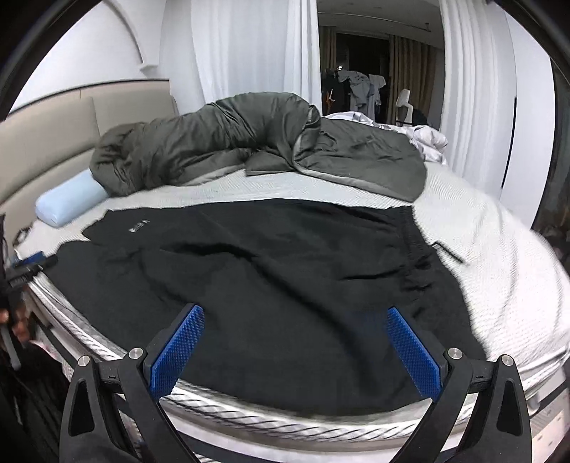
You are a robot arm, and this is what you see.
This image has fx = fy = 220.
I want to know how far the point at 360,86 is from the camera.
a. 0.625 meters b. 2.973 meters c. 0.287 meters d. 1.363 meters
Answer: b
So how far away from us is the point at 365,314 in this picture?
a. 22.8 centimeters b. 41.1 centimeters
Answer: a
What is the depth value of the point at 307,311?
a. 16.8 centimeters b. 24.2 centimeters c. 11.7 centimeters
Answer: b
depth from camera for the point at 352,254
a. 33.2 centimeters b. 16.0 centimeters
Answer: a
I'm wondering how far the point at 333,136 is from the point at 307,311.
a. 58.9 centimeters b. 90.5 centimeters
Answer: b
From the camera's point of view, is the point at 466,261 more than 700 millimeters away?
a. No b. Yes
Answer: a
